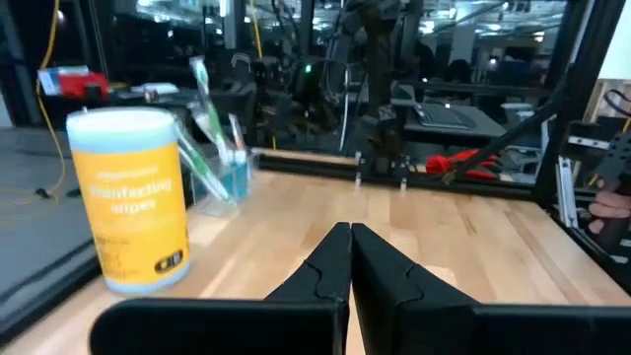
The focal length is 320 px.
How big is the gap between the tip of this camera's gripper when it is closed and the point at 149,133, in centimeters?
31.4

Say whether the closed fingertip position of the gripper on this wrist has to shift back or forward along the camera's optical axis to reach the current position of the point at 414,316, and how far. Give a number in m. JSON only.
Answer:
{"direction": "back", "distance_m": 0.057}

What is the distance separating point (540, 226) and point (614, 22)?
0.393m

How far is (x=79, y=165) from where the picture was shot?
0.338 metres

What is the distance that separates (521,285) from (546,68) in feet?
11.844

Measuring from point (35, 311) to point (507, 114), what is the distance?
144.07 inches

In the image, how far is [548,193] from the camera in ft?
2.346

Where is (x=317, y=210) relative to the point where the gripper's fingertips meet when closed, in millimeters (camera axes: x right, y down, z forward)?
(-11, 41, 536)

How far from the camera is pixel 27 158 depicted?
3.138 meters

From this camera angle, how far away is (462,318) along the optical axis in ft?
0.123

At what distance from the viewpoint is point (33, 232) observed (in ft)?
6.443

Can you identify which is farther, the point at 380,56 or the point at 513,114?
the point at 513,114

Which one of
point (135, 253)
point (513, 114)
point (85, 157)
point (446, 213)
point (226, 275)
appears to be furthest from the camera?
point (513, 114)

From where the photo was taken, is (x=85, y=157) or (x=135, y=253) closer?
(x=85, y=157)

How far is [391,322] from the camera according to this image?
0.062 meters

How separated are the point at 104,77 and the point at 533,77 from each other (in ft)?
12.872

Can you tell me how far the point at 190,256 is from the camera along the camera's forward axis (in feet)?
1.580

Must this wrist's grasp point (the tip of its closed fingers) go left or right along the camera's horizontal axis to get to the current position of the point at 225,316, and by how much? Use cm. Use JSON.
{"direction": "left", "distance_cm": 2.0}

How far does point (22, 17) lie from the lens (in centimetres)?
376.0

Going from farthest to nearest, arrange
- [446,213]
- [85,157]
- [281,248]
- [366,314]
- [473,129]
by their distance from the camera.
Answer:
[473,129] → [446,213] → [281,248] → [85,157] → [366,314]

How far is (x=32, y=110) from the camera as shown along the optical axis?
13.719 ft

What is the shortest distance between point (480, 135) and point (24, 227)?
103.67 inches

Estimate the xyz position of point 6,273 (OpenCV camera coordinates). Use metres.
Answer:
(-1.592, 0.474, 1.614)

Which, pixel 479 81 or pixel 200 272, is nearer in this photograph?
pixel 200 272

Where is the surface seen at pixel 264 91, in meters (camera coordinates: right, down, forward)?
(-0.094, -0.156, 0.554)

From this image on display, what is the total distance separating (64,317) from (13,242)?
2.127 metres

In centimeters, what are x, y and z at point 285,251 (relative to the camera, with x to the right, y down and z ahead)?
(-5.2, 11.2, 50.4)
